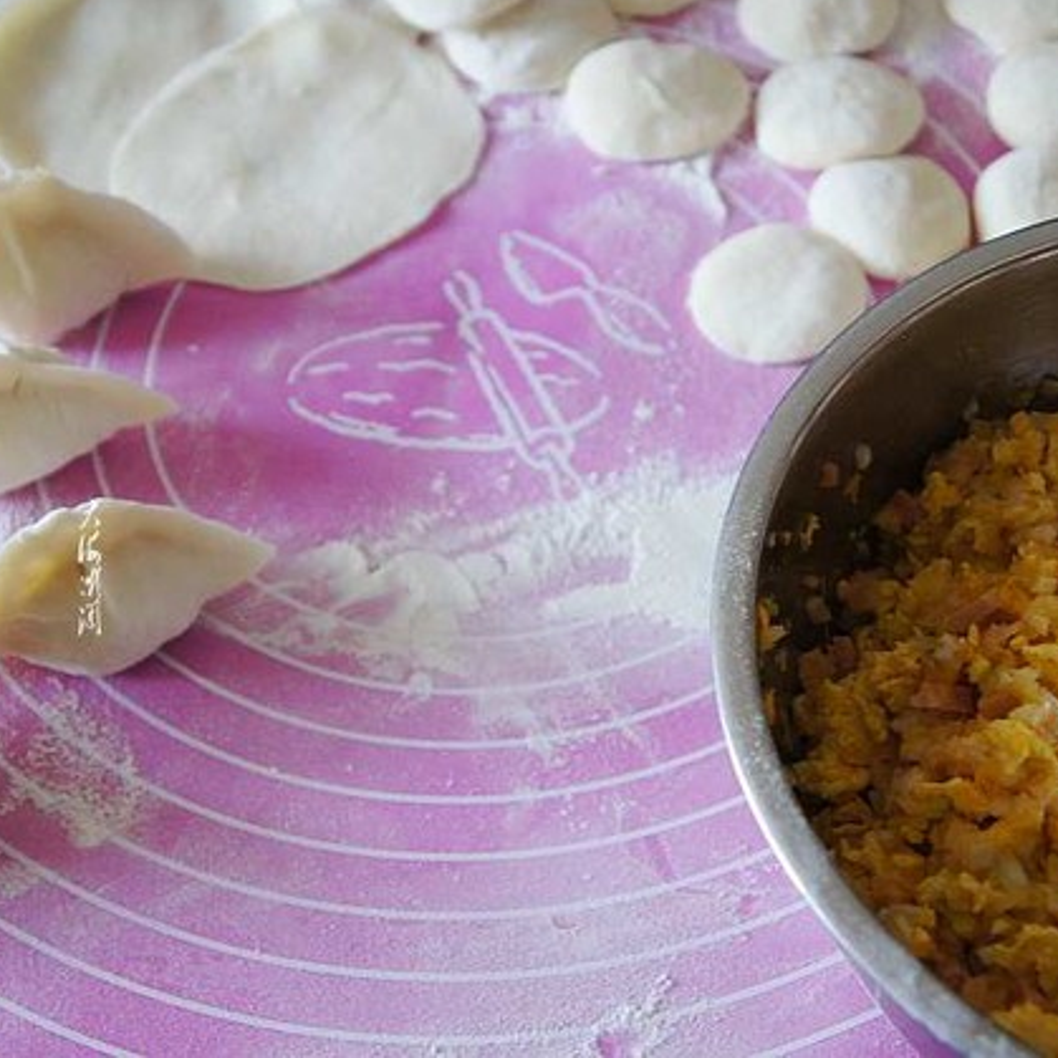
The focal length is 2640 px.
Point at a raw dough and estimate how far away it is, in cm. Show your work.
Position in the image: (301, 147)
Edge pixels: (117, 193), (475, 104)
Size in pixels = √((475 - 117)² + (193 - 104)²) = 369 px
Physical size ≈ 9.1 cm
Depth = focal length · physical size / size in pixels = 2640 · 9.1 / 369 = 65.1 cm
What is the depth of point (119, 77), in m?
0.667
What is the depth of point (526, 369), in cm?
61.7
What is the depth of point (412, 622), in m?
0.580
